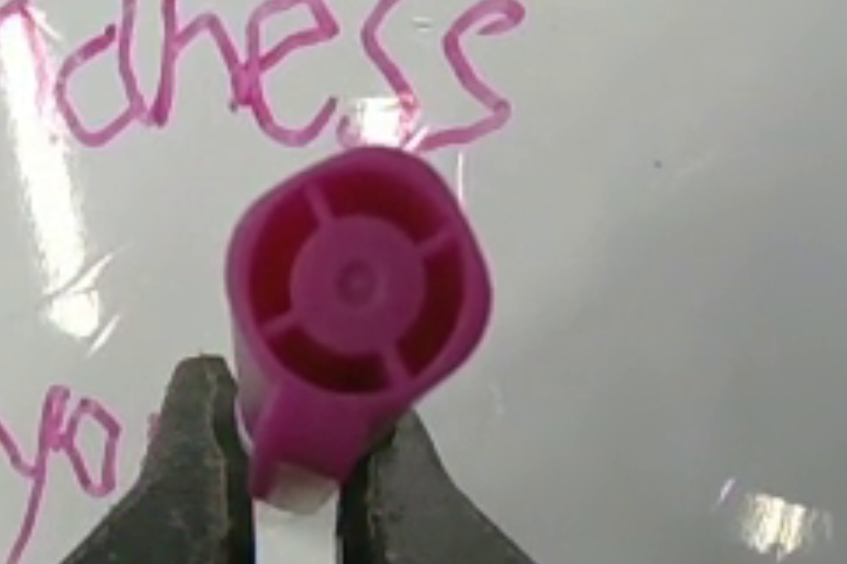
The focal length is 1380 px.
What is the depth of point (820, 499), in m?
0.184
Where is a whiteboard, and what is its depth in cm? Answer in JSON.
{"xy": [824, 92], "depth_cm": 17.7}
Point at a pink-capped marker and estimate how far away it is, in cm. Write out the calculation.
Pixel: (355, 264)
Endpoints: (236, 335), (487, 311)
Apparent span = √((487 - 236)² + (335 - 311)²) = 252 px
Actual span ≈ 1.4 cm
Distance = focal length · actual span / apparent span = 1380 · 1.4 / 252 = 7.7 cm
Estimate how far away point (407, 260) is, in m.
0.070
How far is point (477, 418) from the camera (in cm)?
20.4
